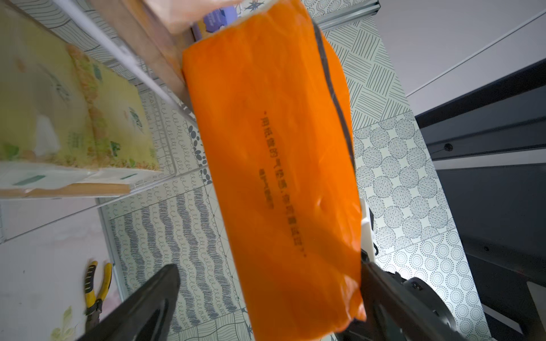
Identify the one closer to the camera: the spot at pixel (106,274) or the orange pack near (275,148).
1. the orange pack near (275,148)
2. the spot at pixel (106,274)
1

